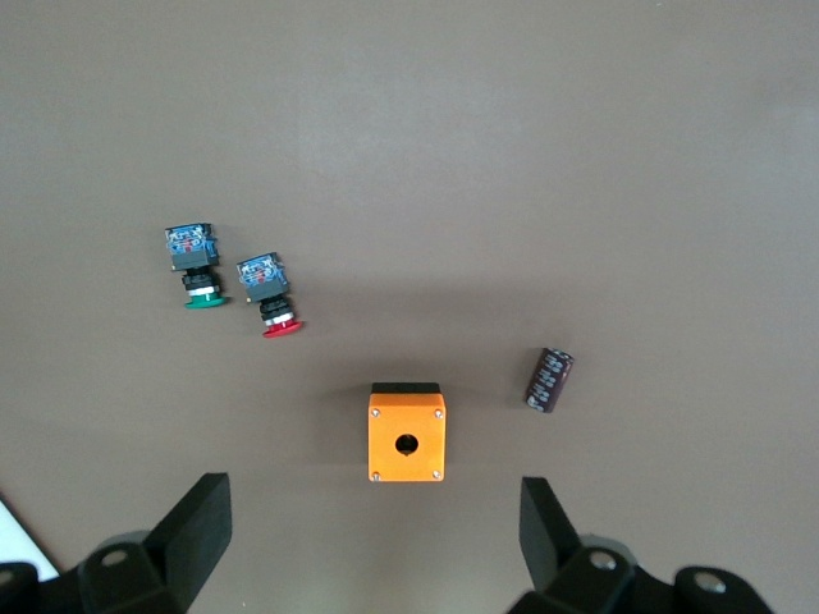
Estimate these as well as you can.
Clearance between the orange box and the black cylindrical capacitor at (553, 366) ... 9 centimetres
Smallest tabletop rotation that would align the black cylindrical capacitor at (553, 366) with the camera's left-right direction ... 70 deg
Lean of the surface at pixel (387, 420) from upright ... 87 deg
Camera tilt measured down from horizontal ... 77 deg
